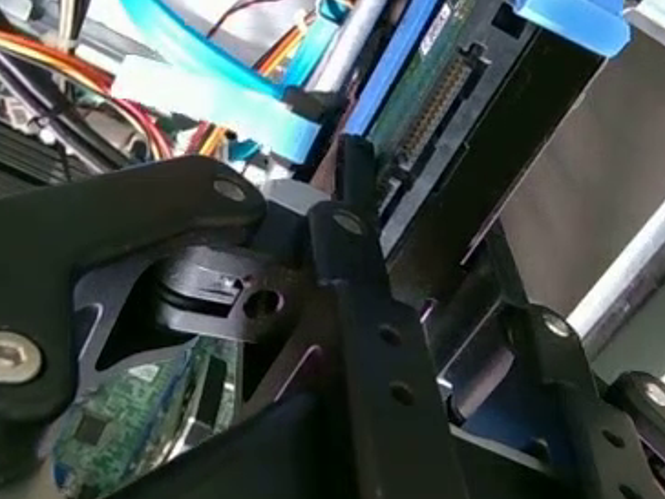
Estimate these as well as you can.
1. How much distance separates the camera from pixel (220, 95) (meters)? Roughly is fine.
0.13 meters, roughly.
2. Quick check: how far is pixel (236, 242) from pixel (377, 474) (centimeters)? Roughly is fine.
approx 5 centimeters
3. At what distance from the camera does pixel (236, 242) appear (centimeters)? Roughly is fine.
Around 11 centimeters.
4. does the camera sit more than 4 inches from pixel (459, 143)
yes
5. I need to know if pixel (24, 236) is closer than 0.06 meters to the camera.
no
